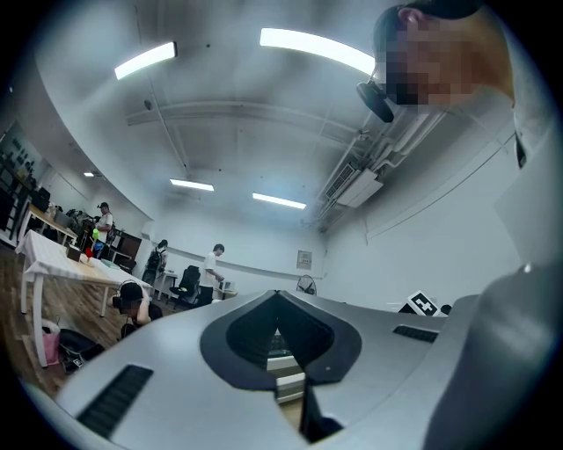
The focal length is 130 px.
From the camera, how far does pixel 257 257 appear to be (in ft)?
12.87

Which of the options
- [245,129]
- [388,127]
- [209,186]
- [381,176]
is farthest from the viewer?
[209,186]

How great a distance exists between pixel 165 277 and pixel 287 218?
4310mm

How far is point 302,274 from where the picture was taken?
392.7 cm

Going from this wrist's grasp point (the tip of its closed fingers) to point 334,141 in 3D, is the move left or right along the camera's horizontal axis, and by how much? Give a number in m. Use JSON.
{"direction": "right", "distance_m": 0.948}

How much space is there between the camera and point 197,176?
3326 mm

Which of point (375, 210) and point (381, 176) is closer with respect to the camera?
point (381, 176)

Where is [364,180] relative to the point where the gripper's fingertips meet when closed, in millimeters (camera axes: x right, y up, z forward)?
(1494, 838, 1922)

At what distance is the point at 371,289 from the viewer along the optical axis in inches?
79.73

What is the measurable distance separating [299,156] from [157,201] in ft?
15.54

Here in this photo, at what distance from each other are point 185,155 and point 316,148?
313.1 cm

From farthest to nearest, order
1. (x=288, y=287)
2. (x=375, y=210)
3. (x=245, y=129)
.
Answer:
(x=288, y=287)
(x=375, y=210)
(x=245, y=129)

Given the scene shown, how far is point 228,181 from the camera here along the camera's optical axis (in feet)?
11.29

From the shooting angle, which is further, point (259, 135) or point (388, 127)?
point (259, 135)

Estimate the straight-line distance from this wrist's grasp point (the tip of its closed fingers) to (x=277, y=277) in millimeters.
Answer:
4046

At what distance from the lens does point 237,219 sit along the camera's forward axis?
13.953 feet

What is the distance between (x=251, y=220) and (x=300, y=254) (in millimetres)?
1959

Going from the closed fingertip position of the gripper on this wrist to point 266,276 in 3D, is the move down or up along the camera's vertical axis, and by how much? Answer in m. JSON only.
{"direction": "down", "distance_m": 1.495}

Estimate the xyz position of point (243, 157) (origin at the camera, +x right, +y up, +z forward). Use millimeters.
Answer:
(-808, 1516, 2732)

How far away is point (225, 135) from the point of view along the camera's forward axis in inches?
89.34

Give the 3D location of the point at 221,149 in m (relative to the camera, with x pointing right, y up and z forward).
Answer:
(-1.293, 1.682, 2.584)

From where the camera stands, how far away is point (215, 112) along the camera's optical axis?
183.2 cm

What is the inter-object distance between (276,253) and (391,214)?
124.00 inches

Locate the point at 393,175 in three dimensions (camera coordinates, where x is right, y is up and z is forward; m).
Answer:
(2.228, 0.972, 2.017)

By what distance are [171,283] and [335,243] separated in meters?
5.06

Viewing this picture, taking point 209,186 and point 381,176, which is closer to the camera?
point 381,176

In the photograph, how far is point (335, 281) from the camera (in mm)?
3230
